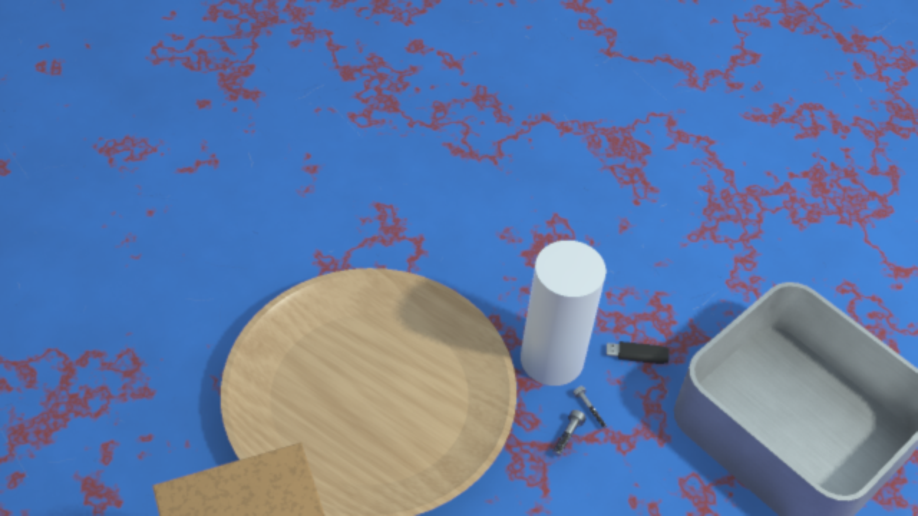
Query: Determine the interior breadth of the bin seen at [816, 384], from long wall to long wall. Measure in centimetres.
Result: 9.5
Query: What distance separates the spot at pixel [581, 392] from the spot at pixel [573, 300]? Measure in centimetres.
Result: 8.0
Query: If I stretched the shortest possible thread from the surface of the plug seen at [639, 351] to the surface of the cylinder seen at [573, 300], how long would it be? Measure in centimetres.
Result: 1.3
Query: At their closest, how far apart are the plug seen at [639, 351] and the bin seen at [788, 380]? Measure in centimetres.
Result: 1.8
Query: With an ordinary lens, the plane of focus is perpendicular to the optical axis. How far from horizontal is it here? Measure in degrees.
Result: 38
